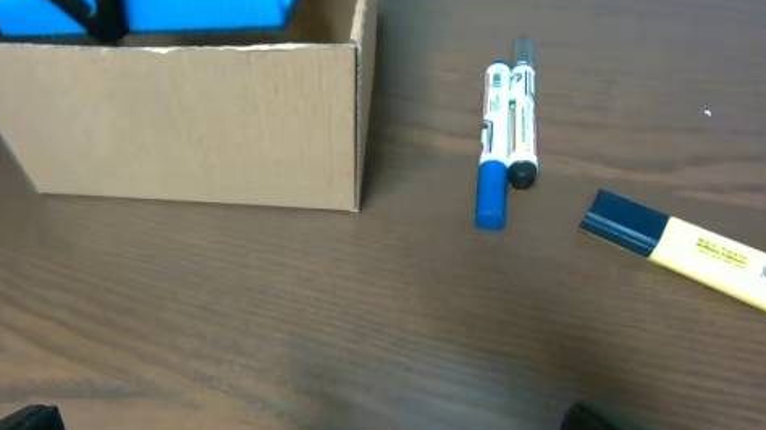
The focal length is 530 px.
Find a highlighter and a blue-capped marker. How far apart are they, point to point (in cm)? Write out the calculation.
Highlighter: at (760, 278), depth ≈ 22.7 cm
Blue-capped marker: at (492, 189), depth ≈ 26.9 cm
Gap across the image ≈ 11.1 cm
Depth gap = 26.9 - 22.7 = 4.2 cm
Distance = √(gap across the image² + depth gap²) = √(11.1² + 4.2²) = 11.9 cm
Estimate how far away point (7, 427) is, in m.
0.080
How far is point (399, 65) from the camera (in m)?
0.369
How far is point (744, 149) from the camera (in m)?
0.294
